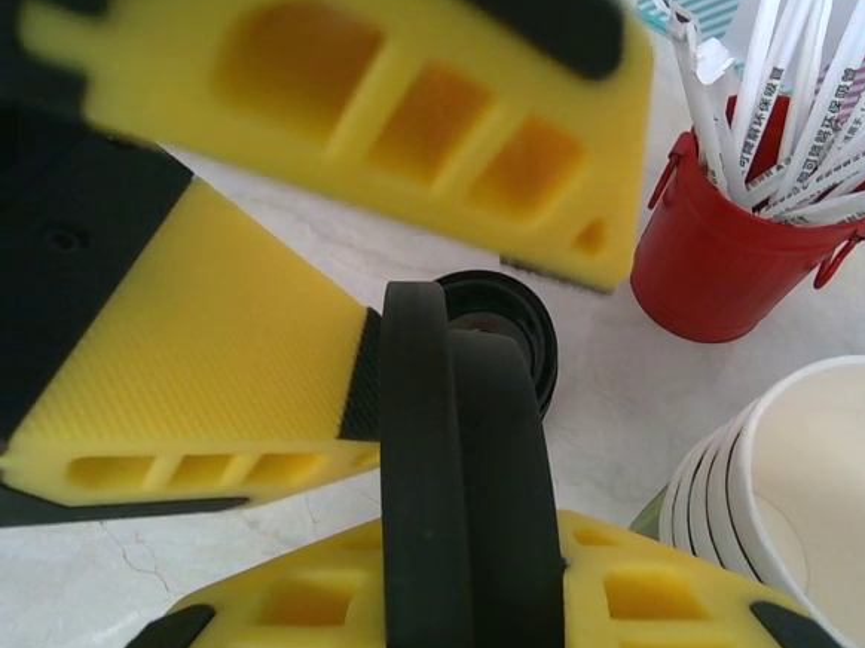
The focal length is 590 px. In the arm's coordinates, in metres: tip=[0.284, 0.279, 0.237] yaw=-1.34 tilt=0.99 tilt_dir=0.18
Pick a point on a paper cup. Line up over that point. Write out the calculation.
Paper cup: pixel (840, 459)
Going straight down, the gripper lands at: (478, 541)
Error right in the image ≈ 0.138 m
Error up in the image ≈ 0.045 m
Image right, in the arm's axes = (cos(yaw), sin(yaw)) = (cos(-1.34), sin(-1.34)) = (0.229, -0.973)
Image up, in the arm's axes = (-sin(yaw), cos(yaw)) = (0.973, 0.229)
Move = error right × image right + error up × image up = 0.138 × (0.229, -0.973) + 0.045 × (0.973, 0.229) = (0.075, -0.124) m
Goal = tip + move = (0.284, 0.279) + (0.075, -0.124) = (0.359, 0.155) m
Length of the move = √(0.075² + (-0.124)²) = 0.145 m
Lined up before moving (within 0.02 m)? 0.145 ≥ 0.02, so no
